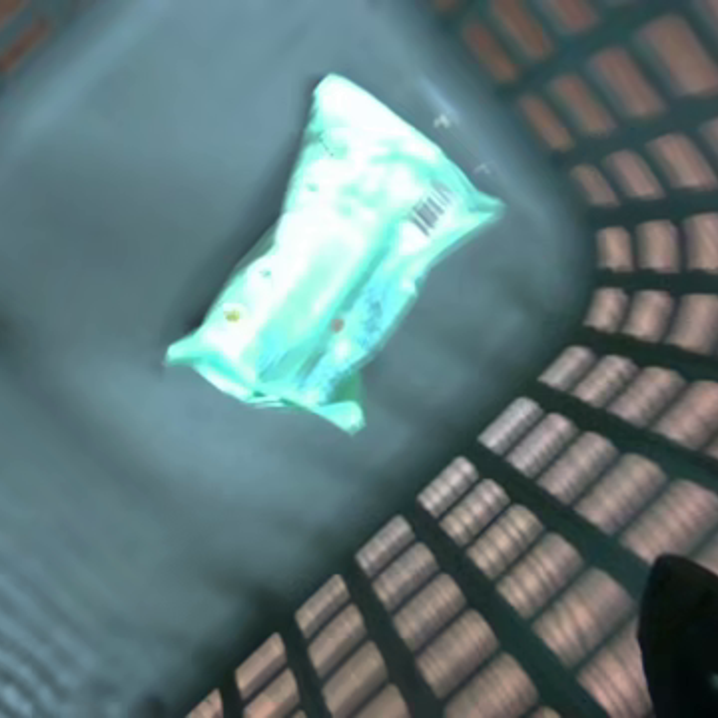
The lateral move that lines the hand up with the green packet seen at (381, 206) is 4 centimetres to the right.
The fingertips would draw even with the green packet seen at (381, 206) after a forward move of 18 centimetres.
